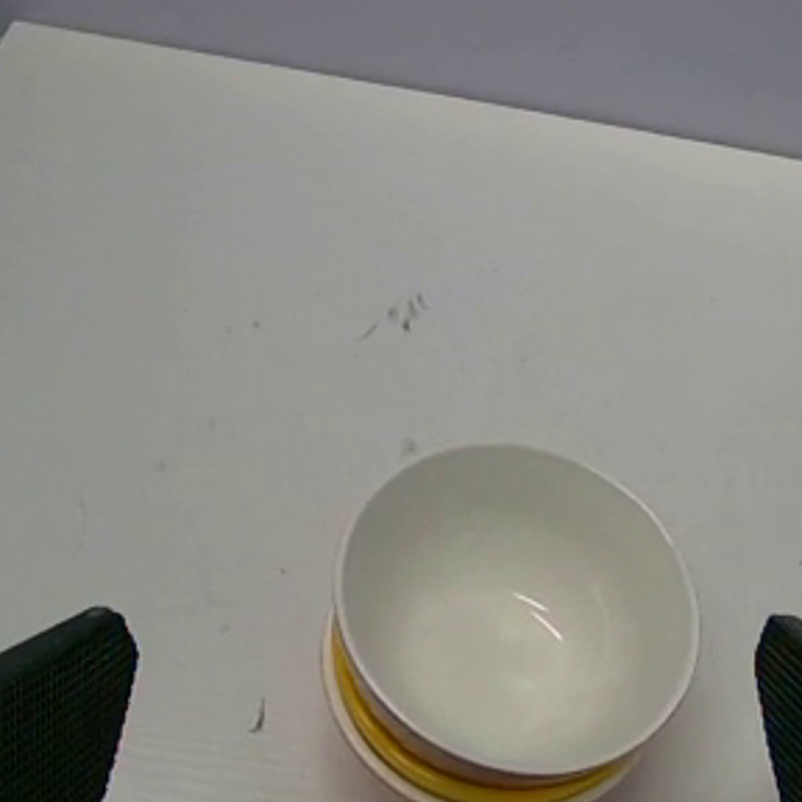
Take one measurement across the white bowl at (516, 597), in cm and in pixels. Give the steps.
Actual size ≈ 11.3 cm
Opposite edges: (338, 612), (697, 612)
Size in the image = 697 − 338 = 359 px
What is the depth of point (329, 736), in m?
0.406
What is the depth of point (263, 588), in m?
0.437
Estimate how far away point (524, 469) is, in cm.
36.8
